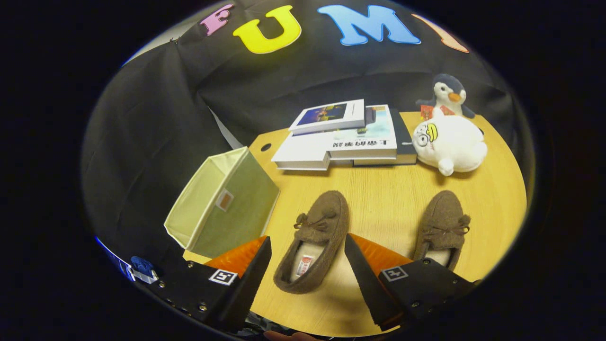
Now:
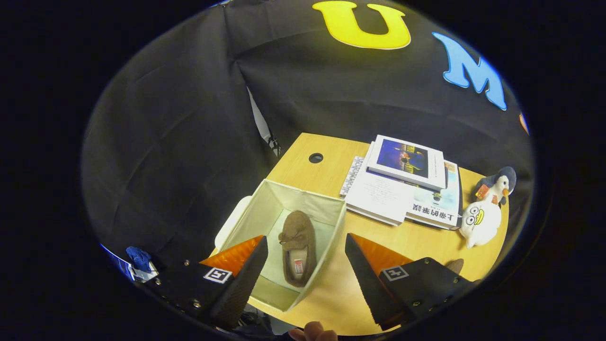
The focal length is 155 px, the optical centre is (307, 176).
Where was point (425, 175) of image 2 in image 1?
[341, 117]
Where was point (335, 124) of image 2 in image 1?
[280, 119]
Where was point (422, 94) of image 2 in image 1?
[332, 65]
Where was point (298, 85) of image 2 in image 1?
[243, 97]
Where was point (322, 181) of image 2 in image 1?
[268, 160]
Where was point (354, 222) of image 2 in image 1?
[289, 183]
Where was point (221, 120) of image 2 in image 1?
[195, 139]
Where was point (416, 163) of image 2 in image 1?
[333, 113]
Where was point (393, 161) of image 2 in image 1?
[311, 119]
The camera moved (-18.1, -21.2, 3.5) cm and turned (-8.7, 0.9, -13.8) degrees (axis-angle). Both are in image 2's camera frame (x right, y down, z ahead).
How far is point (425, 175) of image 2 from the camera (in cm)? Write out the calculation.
Same point in image 1: (341, 117)
Lens distortion: too large to triangulate
Estimated depth ≈ 33.2 cm
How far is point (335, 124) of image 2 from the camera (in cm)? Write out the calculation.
Same point in image 1: (280, 119)
Lens distortion: too large to triangulate
Estimated depth ≈ 66.6 cm
